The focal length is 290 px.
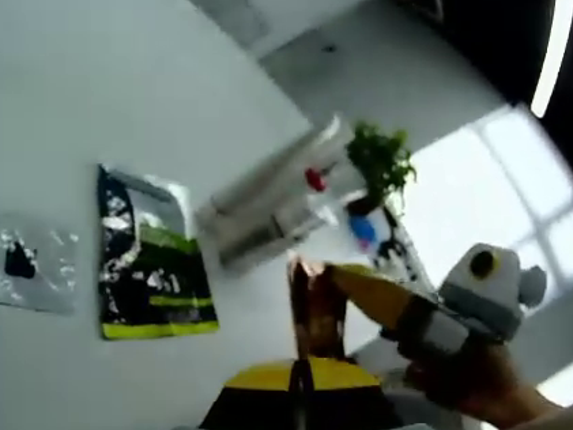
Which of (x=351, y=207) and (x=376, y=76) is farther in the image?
(x=376, y=76)

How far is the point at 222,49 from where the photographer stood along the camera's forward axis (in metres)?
0.790

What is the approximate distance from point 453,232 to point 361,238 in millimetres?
1544

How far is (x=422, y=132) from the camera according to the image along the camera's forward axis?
2.354 meters

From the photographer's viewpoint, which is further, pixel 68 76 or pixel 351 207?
pixel 351 207

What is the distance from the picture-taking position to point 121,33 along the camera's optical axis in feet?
1.110

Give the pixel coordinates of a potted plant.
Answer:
(381, 157)

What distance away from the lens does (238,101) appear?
652 millimetres

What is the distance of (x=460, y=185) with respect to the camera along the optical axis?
2.122 metres

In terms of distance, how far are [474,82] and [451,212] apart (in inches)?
54.56

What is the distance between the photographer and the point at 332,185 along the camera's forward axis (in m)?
1.113

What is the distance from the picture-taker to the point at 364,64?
8.890 feet

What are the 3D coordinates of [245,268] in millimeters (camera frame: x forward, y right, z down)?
(336, -48, 63)

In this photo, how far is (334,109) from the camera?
9.138 ft

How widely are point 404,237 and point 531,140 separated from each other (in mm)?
1651

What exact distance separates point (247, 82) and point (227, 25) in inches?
49.97

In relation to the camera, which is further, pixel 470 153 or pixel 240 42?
pixel 470 153

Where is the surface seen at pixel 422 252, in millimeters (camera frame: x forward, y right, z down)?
(2176, 1118, 295)

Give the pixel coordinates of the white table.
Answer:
(6, 78)
